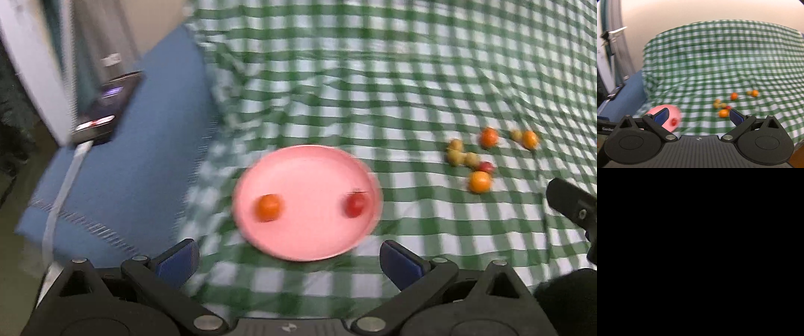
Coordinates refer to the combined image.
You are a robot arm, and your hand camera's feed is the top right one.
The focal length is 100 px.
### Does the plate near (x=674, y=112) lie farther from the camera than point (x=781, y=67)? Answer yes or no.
no

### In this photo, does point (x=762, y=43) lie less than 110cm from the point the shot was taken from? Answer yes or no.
yes

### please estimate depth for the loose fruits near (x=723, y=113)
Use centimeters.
38.8cm

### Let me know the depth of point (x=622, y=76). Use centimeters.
76.3cm

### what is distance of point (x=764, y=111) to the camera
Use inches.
14.1in

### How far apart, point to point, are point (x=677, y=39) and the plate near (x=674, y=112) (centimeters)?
55.2cm

